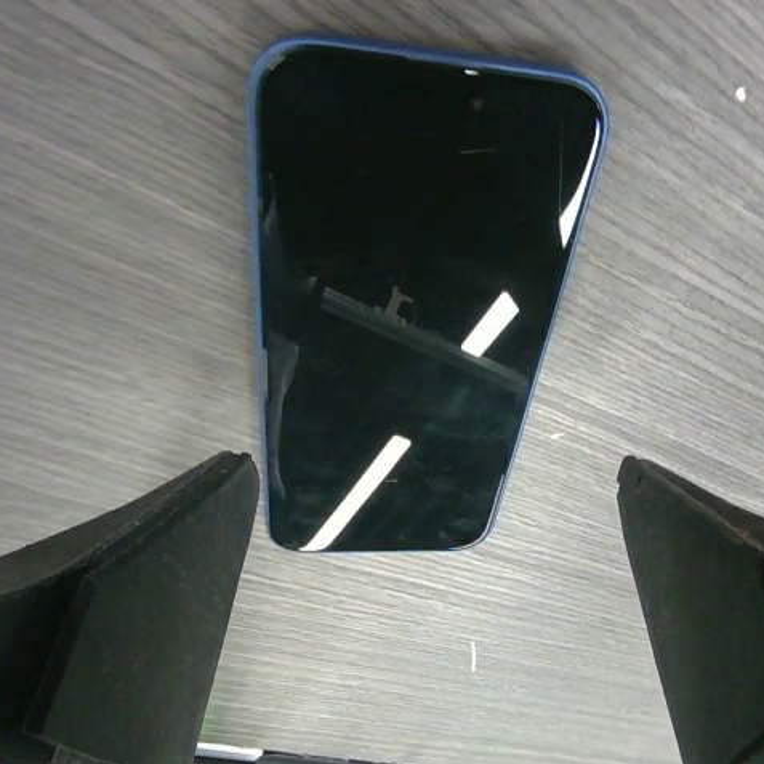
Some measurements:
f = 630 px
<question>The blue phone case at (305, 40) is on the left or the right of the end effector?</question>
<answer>Left!</answer>
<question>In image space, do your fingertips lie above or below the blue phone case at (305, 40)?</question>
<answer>The fingertips appear below the blue phone case at (305, 40) in the frame.</answer>
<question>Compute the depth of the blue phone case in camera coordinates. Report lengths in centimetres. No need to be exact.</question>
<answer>11 centimeters, roughly.</answer>
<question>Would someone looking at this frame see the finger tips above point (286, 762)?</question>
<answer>Yes.</answer>
